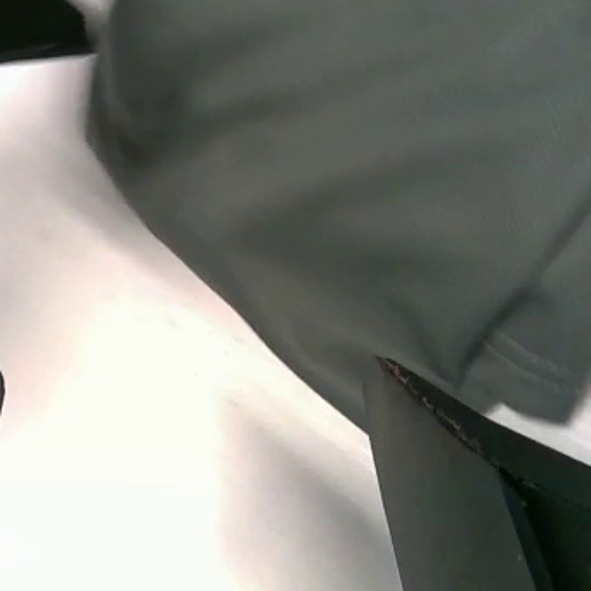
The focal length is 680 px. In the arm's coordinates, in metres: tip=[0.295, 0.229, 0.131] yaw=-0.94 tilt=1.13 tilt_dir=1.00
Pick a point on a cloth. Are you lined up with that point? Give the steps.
Cloth: pixel (423, 113)
Going straight down, the gripper lands at: (390, 377)
Offset right in the picture: about 0.016 m
Offset up in the picture: about 0.093 m
Picture right, in the arm's axes = (cos(yaw), sin(yaw)) = (cos(-0.94), sin(-0.94)) = (0.590, -0.808)
Picture up, in the arm's axes = (-sin(yaw), cos(yaw)) = (0.808, 0.590)
Move = offset right * picture right + offset up * picture up = 0.016 * (0.590, -0.808) + 0.093 * (0.808, 0.590) = (0.085, 0.042) m
Goal = tip + move = (0.295, 0.229) + (0.085, 0.042) = (0.380, 0.271) m
Length of the move = sqrt(0.085^2 + 0.042^2) = 0.095 m
Lined up (within 0.02 m)? 0.095 >= 0.02, so no
